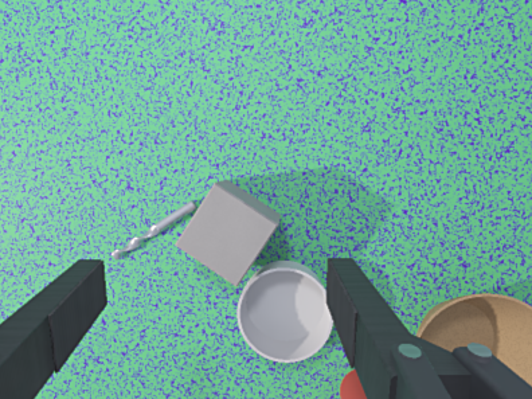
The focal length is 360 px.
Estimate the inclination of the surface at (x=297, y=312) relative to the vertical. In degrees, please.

90°

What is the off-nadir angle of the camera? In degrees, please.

7°

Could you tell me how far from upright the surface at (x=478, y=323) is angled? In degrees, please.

90°

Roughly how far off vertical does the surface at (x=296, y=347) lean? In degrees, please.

5°

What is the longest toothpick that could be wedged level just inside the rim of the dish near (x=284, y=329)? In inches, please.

2 in

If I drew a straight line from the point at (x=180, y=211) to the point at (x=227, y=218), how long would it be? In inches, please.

2 in

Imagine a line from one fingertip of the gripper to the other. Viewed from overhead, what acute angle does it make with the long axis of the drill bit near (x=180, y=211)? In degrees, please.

33°

